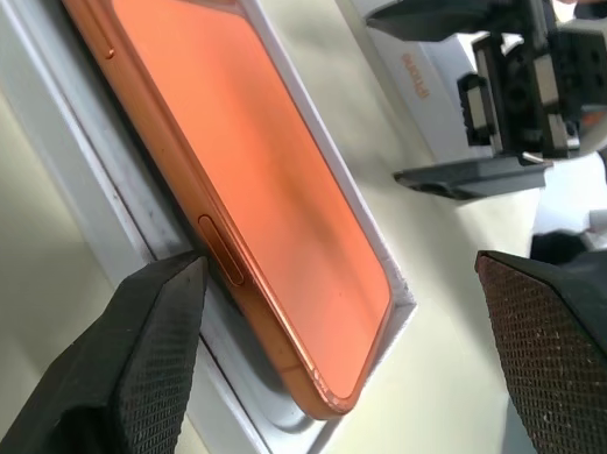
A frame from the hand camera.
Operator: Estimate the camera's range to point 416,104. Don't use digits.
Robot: three hundred twenty-six millimetres
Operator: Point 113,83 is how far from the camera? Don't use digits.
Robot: one hundred one millimetres
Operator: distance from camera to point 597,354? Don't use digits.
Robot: sixty-two millimetres
